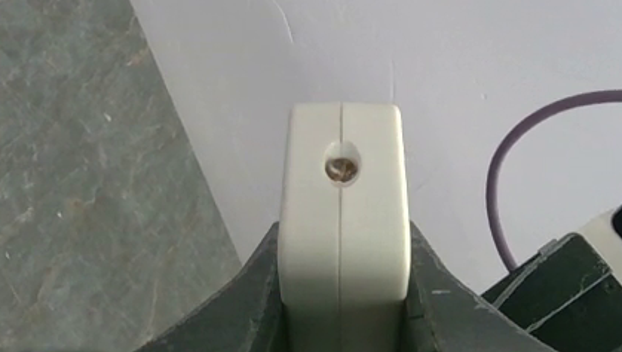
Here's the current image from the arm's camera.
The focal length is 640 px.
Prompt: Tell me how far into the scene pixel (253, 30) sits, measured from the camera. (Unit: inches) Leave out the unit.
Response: 32.0

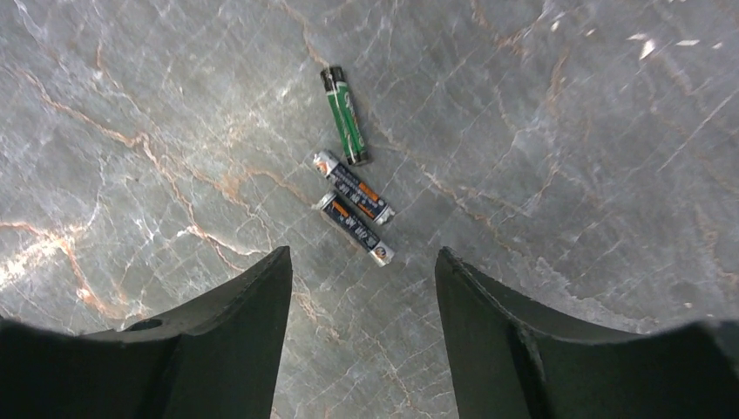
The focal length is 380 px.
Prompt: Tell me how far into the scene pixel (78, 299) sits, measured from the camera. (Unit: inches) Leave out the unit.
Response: 7.3

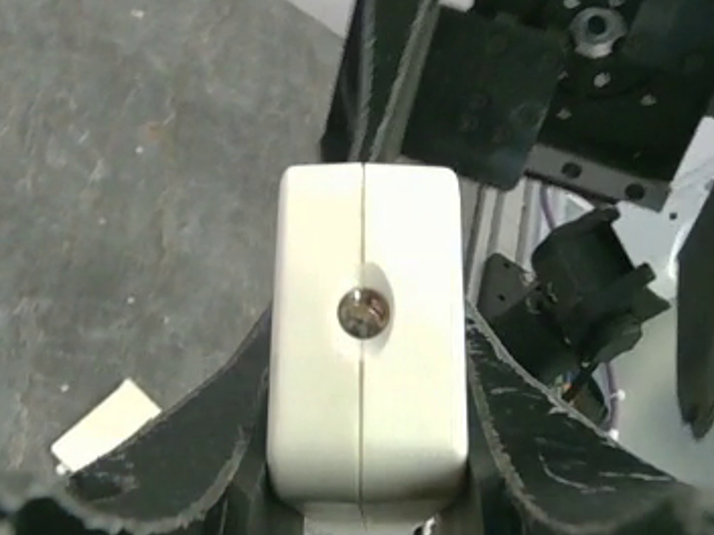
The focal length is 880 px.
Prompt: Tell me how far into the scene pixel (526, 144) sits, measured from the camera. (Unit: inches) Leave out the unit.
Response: 9.9

